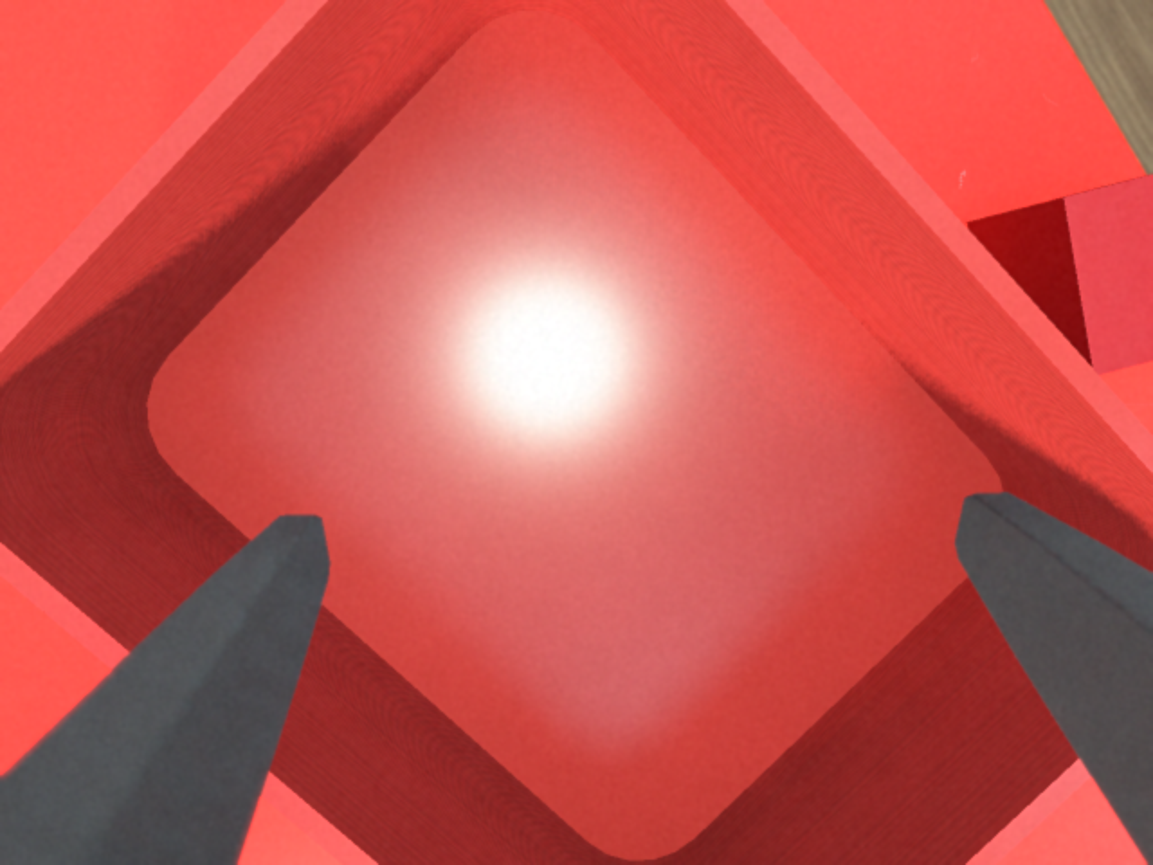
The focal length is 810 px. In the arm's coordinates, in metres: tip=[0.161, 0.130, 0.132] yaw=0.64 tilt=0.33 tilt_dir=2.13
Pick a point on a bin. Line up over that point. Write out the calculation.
Bin: at (568, 438)
Where the gripper would land: (587, 424)
Gap right in the picture ≈ -0.005 m
Gap up in the picture ≈ -0.004 m
Picture right, in the arm's axes = (cos(yaw), sin(yaw)) = (cos(0.64), sin(0.64)) = (0.802, 0.597)
Picture up, in the arm's axes = (-sin(yaw), cos(yaw)) = (-0.597, 0.802)
Move = gap right · picture right + gap up · picture up = -0.005 · (0.802, 0.597) + (-0.004) · (-0.597, 0.802) = (-0.002, -0.006) m
Target = tip + move = (0.161, 0.130) + (-0.002, -0.006) = (0.159, 0.124) m
Length of the move = √((-0.002)² + (-0.006)²) = 0.006 m
Lined up before moving (within 0.02 m)? 0.006 < 0.02, so yes
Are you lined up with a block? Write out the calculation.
Block: at (1085, 267)
Where the gripper would land: (587, 424)
Gap right in the picture ≈ 0.110 m
Gap up in the picture ≈ 0.036 m
Picture right, in the arm's axes = (cos(yaw), sin(yaw)) = (cos(0.64), sin(0.64)) = (0.802, 0.597)
Picture up, in the arm's axes = (-sin(yaw), cos(yaw)) = (-0.597, 0.802)
Move = gap right · picture right + gap up · picture up = 0.110 · (0.802, 0.597) + 0.036 · (-0.597, 0.802) = (0.067, 0.095) m
Target = tip + move = (0.161, 0.130) + (0.067, 0.095) = (0.228, 0.225) m
Length of the move = √(0.067² + 0.095²) = 0.116 m
Lined up (within 0.02 m)? 0.116 ≥ 0.02, so no
